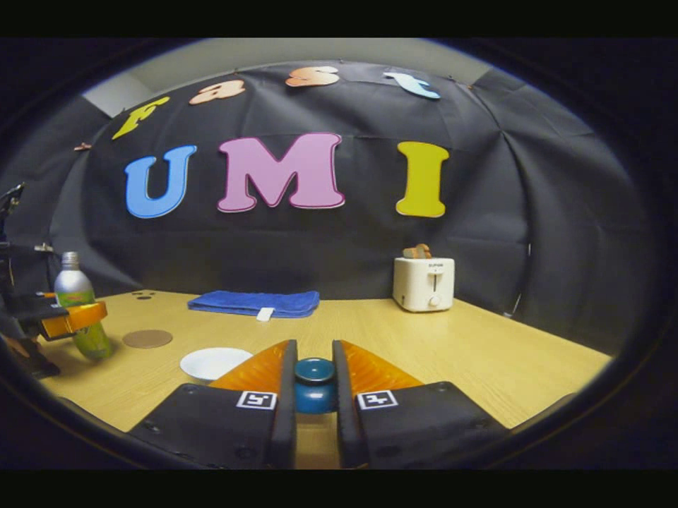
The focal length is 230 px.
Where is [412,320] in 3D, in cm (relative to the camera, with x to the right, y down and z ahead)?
(16.5, 16.5, 46.0)

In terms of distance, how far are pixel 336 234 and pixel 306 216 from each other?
0.103 meters

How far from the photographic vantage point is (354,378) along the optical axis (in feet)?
0.297

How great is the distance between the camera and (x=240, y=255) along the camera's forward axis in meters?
0.637

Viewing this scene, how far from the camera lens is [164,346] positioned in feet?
0.843

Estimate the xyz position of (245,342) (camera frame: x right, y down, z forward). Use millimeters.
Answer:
(-159, 176, 338)

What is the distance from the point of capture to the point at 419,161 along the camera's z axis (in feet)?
1.951

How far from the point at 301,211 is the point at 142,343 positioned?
21.29 inches

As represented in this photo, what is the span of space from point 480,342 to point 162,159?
1.043m

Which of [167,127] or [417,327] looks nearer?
[417,327]

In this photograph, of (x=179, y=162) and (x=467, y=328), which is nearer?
(x=467, y=328)

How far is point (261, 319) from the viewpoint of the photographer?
47.3 cm

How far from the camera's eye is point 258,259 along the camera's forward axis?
0.644 metres

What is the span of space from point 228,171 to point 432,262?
0.627 meters

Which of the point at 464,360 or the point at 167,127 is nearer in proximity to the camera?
the point at 464,360

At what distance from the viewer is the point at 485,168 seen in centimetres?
57.9

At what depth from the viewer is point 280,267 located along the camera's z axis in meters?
0.656

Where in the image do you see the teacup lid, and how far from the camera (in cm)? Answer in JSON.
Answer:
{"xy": [314, 384], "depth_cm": 9.5}
